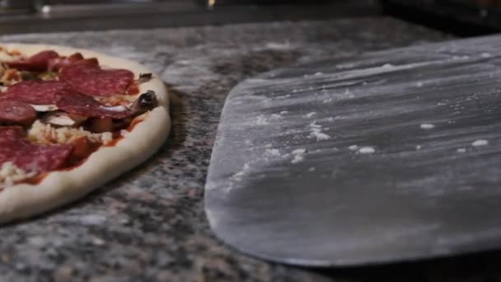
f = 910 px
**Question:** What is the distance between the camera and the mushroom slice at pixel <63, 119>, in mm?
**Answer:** 750 mm from the camera.

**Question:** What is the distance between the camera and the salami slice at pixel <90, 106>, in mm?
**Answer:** 753 mm from the camera.

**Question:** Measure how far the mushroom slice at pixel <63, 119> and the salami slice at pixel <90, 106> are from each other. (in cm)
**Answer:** Approximately 2.4 cm.

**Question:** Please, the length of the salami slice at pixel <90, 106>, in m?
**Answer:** I'd put the salami slice at pixel <90, 106> at 0.063 m.

